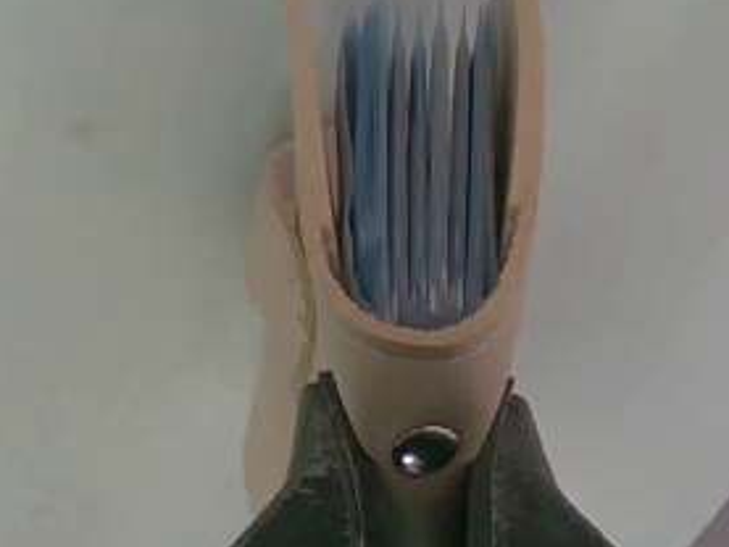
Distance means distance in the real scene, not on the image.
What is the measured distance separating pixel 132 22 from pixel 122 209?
32 millimetres

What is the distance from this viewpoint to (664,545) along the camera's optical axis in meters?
0.394

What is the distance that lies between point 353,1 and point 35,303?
0.073m

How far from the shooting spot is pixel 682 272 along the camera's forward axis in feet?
0.999

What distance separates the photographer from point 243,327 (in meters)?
0.219

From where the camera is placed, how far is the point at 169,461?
22.7 centimetres

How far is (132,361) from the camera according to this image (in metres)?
0.208

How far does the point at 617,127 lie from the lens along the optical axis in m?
0.254

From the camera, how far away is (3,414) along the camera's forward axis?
0.197 m

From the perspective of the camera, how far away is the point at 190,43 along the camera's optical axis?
180mm

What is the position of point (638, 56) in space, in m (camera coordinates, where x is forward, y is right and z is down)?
(0.246, 0.060, -0.048)

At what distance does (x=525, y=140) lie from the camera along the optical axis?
124 mm

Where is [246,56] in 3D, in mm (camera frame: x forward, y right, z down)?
(188, -19, -35)

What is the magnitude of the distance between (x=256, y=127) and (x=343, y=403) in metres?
0.089

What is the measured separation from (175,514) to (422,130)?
0.458 feet

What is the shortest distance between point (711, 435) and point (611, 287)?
10.8cm

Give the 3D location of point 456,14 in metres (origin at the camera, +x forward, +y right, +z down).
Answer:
(0.209, 0.017, -0.048)

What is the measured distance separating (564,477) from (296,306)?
0.458 feet
